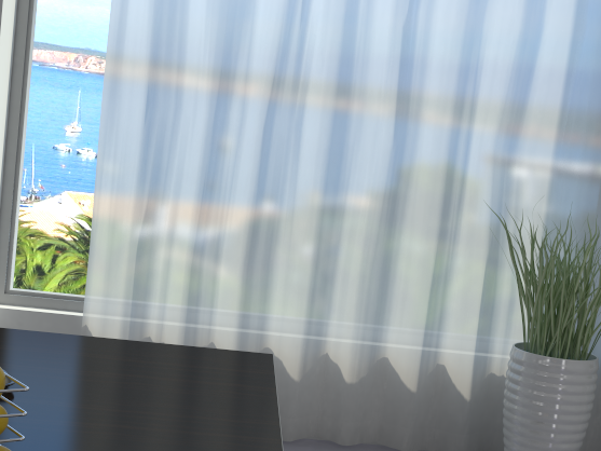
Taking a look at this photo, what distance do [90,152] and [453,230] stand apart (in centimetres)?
178

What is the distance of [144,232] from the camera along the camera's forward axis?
448 cm

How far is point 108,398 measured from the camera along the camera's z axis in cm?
182

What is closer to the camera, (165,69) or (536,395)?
(536,395)

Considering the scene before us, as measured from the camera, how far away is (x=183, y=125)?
4.50 metres

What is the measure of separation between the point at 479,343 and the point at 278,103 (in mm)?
1494

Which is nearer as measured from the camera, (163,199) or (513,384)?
(513,384)

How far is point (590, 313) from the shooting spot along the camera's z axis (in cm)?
414

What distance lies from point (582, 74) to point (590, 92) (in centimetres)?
10

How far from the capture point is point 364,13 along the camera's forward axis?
14.8 feet

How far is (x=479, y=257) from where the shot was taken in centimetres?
455

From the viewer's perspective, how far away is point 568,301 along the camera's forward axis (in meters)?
4.03

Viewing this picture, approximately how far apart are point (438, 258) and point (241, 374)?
2.56 metres

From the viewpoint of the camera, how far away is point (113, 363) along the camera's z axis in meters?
2.12

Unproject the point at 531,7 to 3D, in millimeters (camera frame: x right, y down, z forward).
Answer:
(1090, -1030, 4503)

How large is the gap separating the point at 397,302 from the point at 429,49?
4.00ft

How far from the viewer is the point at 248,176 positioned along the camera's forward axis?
448cm

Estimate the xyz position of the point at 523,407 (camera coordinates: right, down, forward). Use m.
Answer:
(0.96, 0.78, 4.04)

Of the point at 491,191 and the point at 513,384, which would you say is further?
the point at 491,191

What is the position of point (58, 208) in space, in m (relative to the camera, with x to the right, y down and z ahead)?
(-1.15, -0.08, 4.68)

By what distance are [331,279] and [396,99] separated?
91 cm
